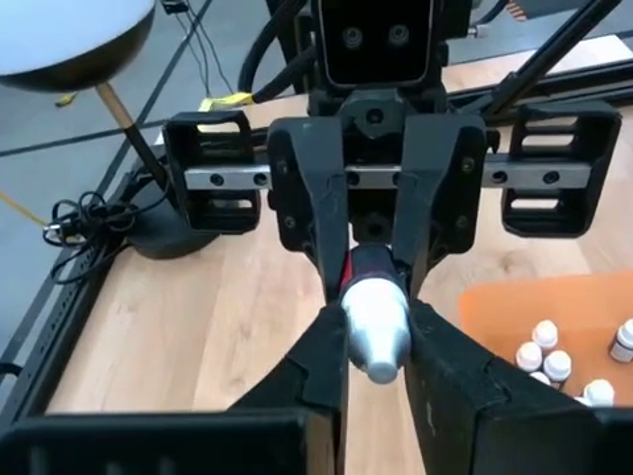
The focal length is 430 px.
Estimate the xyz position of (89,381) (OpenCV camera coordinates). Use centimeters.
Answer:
(-23.2, 14.7, 43.9)

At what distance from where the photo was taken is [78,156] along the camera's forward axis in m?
2.73

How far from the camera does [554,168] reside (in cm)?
17.0

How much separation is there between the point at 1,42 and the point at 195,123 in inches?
10.23

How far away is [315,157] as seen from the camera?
159 millimetres

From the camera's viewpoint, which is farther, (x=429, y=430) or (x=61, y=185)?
(x=61, y=185)

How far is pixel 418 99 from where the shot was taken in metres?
0.19

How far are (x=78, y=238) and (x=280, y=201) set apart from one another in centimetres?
48.9

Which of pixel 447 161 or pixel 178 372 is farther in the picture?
pixel 178 372

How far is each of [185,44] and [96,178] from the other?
1652mm

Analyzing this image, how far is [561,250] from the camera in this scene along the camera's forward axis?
405 mm

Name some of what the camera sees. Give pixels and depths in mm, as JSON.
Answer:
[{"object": "small food coloring bottle", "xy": [369, 310], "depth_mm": 96}]

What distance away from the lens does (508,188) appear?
190 millimetres

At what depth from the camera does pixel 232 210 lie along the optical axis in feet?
0.71

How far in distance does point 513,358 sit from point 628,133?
33.4 centimetres

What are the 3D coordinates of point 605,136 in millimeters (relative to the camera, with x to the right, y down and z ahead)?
(111, -39, 159)

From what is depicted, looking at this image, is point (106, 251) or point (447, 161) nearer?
point (447, 161)

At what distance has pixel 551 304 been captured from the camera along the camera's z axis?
0.33 meters
